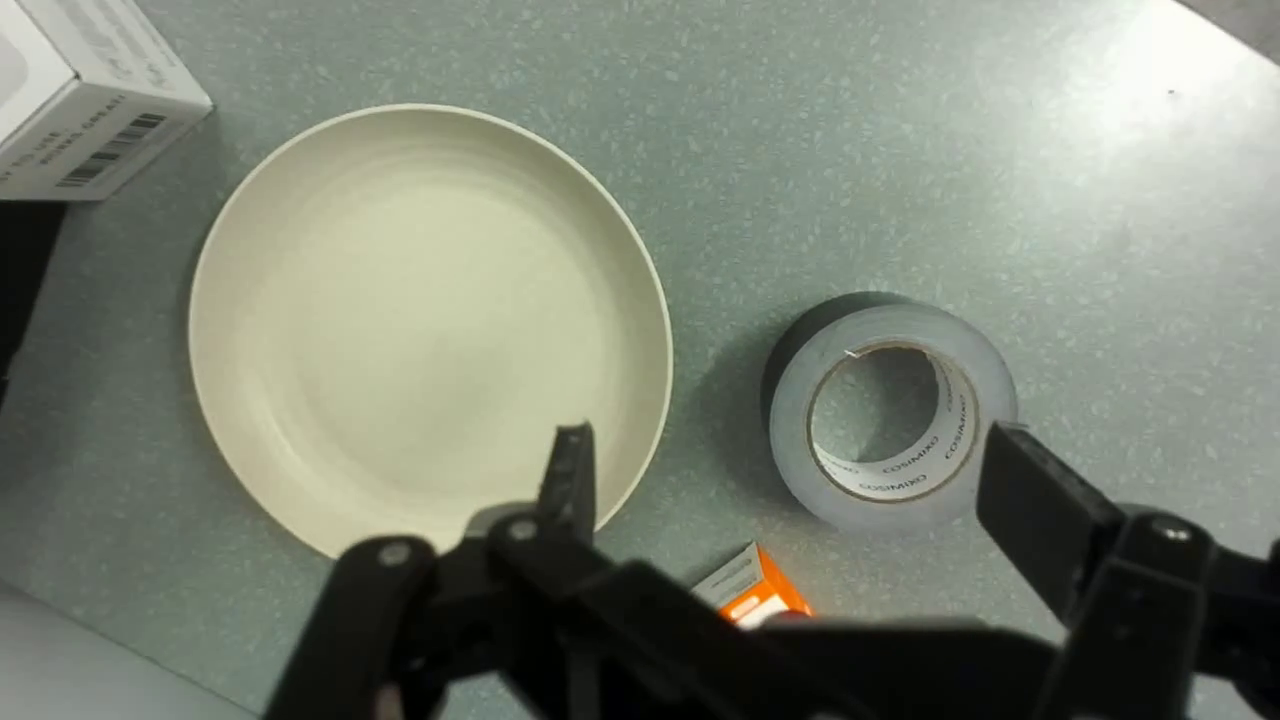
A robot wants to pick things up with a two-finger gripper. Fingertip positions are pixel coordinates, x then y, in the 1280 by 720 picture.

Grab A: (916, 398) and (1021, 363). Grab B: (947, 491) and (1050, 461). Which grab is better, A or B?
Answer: A

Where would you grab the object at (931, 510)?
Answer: [[769, 486], [833, 433]]

